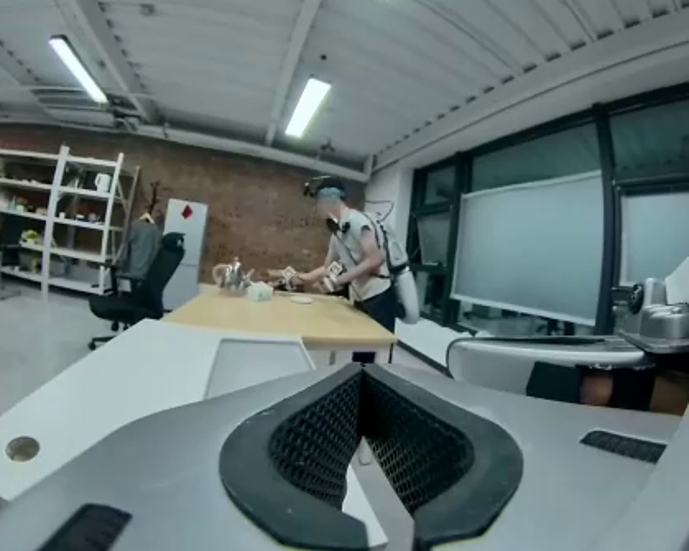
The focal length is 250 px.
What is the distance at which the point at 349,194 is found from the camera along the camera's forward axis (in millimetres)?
4319

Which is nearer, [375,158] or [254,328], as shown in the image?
[254,328]

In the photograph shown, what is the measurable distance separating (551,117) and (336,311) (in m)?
2.54

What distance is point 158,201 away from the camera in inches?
125.76

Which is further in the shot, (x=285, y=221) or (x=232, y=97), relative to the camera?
(x=285, y=221)

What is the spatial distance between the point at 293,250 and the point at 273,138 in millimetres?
1862

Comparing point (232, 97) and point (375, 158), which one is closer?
point (232, 97)

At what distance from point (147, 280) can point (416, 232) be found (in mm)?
3338

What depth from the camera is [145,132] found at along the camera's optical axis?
2.76 m

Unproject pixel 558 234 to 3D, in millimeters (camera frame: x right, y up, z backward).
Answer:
(1826, 304, -1699)

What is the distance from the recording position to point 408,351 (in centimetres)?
309.8

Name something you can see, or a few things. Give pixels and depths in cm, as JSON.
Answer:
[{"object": "dish", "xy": [257, 362], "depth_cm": 65.2}]

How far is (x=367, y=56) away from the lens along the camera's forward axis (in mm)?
1682

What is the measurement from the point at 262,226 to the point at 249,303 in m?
2.74

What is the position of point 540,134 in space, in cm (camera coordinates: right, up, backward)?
(190.5, 133.1, -177.6)

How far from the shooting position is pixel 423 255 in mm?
3509

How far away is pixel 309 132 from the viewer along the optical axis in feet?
10.96

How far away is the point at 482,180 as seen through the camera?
253.4cm
